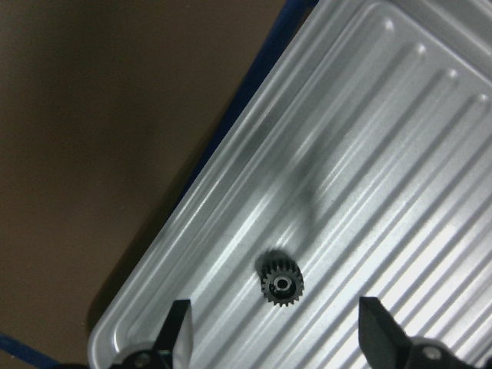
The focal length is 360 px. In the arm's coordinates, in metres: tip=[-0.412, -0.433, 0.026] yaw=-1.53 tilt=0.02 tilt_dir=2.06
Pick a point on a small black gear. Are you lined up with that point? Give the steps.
Small black gear: pixel (282, 282)
Where the gripper would land: (271, 296)
Error right in the image ≈ 0.006 m
Error up in the image ≈ 0.006 m
Image right, in the arm's axes = (cos(yaw), sin(yaw)) = (cos(-1.53), sin(-1.53)) = (0.041, -0.999)
Image up, in the arm's axes = (-sin(yaw), cos(yaw)) = (0.999, 0.041)
Move = error right × image right + error up × image up = 0.006 × (0.041, -0.999) + 0.006 × (0.999, 0.041) = (0.006, -0.006) m
Goal = tip + move = (-0.412, -0.433) + (0.006, -0.006) = (-0.406, -0.439) m
Length of the move = √(0.006² + (-0.006)²) = 0.008 m
Lined up (within 0.02 m)? 0.008 < 0.02, so yes
